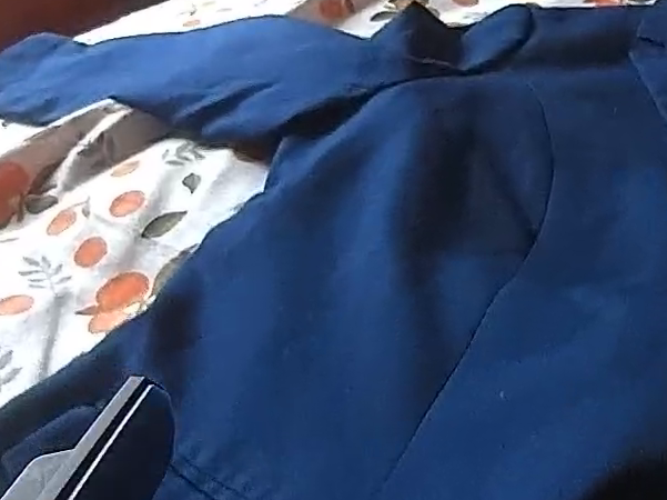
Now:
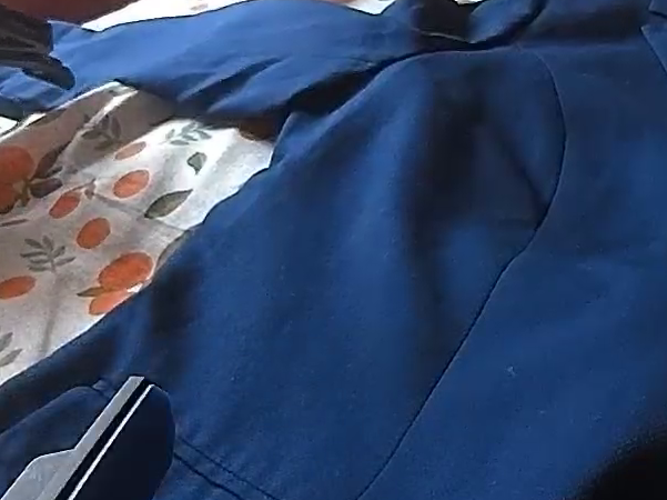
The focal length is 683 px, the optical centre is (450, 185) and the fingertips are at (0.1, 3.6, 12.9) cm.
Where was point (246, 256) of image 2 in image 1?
[243, 280]
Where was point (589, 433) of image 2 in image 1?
[578, 458]
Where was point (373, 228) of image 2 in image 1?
[369, 254]
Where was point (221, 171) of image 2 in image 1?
[216, 193]
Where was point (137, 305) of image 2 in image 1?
[137, 325]
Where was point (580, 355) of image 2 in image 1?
[569, 382]
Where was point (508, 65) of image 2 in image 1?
[499, 92]
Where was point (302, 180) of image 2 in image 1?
[298, 205]
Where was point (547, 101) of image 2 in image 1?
[537, 129]
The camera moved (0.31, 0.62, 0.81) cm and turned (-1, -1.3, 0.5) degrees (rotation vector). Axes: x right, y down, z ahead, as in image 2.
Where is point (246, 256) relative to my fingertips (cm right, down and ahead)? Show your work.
Same point in image 1: (243, 280)
Lens distortion: small
With the camera's turn undone = (243, 280) rotated by (1, 1.3, -0.5) degrees = (261, 269)
Parallax in x = 261 - 246 = 15 px
Pixels from centre = 261 - 450 = -189 px
Depth = (focal length * move right - pixels from centre * move ahead) / parallax = (683 * 0.31 - (-189) * 0.81) / 15 = (211.73 - (-153.09)) / 15 = 364.82 / 15 = 24.3 cm
Right of the camera ~ -7.5 cm
Down from the camera ~ 2.6 cm
From the fingertips = (right, down, depth) - fingertips = (-7.5, 2.6, 24.3) - (0.1, 3.6, 12.9) = (-7.6, -1.0, 11.4) cm
Would the fingertips close on that exact spot? no
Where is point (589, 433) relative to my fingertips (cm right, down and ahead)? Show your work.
Same point in image 1: (578, 458)
Lens distortion: too large to triangulate
Depth by eye ~ 14.6 cm
Right of the camera ~ 3.2 cm
Down from the camera ~ 5.7 cm
From the fingertips = (right, down, depth) - fingertips = (3.2, 5.7, 14.6) - (0.1, 3.6, 12.9) = (3.1, 2.1, 1.7) cm
Would the fingertips close on that exact spot? no
